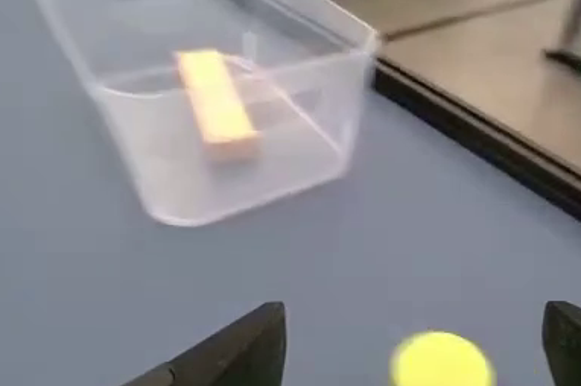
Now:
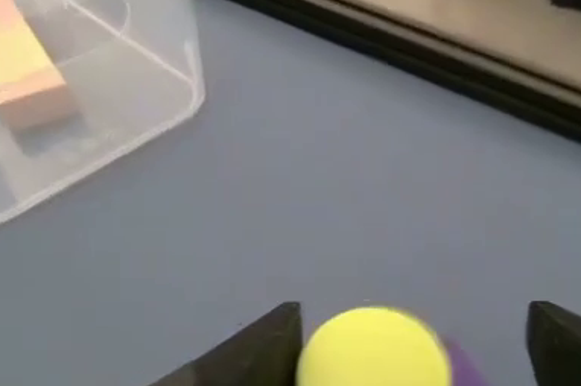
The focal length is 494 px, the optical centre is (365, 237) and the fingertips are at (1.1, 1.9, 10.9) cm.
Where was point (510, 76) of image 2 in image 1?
out of view
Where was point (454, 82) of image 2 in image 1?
[544, 190]
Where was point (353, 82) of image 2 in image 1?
[466, 177]
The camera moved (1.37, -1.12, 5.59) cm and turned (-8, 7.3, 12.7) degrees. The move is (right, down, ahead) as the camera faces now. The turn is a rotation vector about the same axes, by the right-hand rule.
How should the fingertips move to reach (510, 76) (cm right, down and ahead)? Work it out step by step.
Same point in image 1: out of view, so can't triangulate
Estimated depth ≈ 22.9 cm
Right of the camera = (x − centre x) × depth ÷ focal length = (510 − 365) × 22.9 ÷ 494 = 6.7 cm
Down from the camera = (y − centre y) × depth ÷ focal length = (76 − 237) × 22.9 ÷ 494 = -7.5 cm
From the fingertips = (right, down, depth) − fingertips = (6.7, -7.5, 22.9) − (1.1, 1.9, 10.9) = (5.6, -9.4, 12.0) cm
If I closed now, would that point be between the fingertips? no
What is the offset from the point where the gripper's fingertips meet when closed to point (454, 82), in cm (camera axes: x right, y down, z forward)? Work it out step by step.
Same point in image 1: (544, 190)
Lens distortion: small, but the parallax is too slight for a reliable depth
Estimated depth ≈ 23.8 cm
Right of the camera = (x − centre x) × depth ÷ focal length = (454 − 365) × 23.8 ÷ 494 = 4.3 cm
Down from the camera = (y − centre y) × depth ÷ focal length = (82 − 237) × 23.8 ÷ 494 = -7.5 cm
From the fingertips = (right, down, depth) − fingertips = (4.3, -7.5, 23.8) − (1.1, 1.9, 10.9) = (3.2, -9.4, 12.9) cm
If I closed now, would that point be between the fingertips? no
